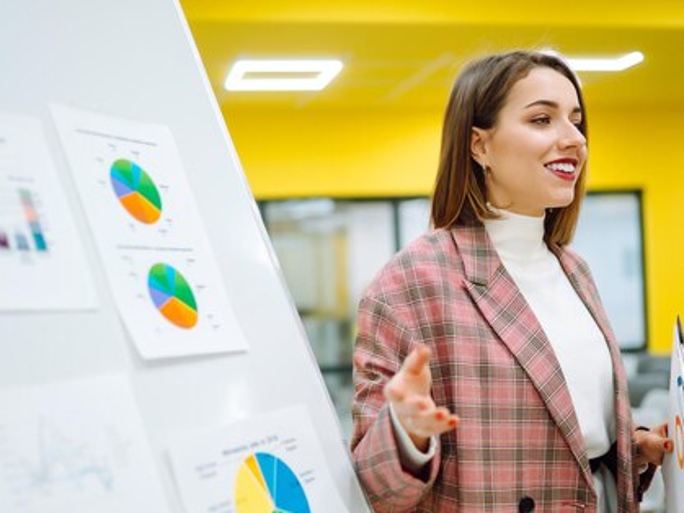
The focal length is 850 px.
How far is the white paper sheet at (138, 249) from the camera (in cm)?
98.9
